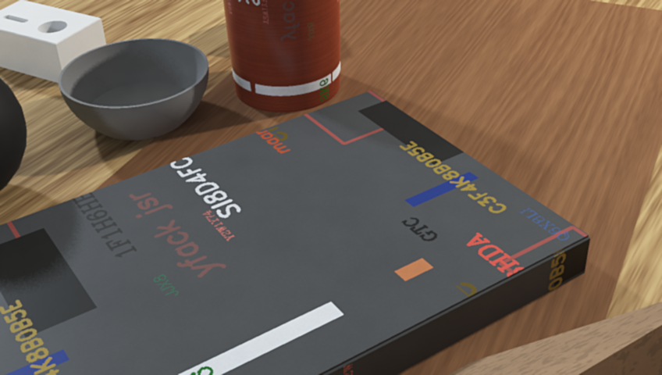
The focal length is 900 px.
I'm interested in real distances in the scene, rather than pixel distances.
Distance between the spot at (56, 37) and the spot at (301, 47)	14.1 cm
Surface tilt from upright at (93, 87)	33 deg
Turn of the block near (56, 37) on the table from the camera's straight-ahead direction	59 deg
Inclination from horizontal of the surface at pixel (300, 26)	90 deg
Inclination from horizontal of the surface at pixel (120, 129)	61 deg
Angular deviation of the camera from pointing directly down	55 deg
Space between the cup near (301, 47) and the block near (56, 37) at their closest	8.4 cm
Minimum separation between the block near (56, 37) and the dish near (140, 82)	2.5 cm
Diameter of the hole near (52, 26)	1.6 cm
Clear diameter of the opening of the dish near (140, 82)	7.1 cm
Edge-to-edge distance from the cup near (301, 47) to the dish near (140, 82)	1.3 cm
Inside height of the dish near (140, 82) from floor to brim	2.1 cm
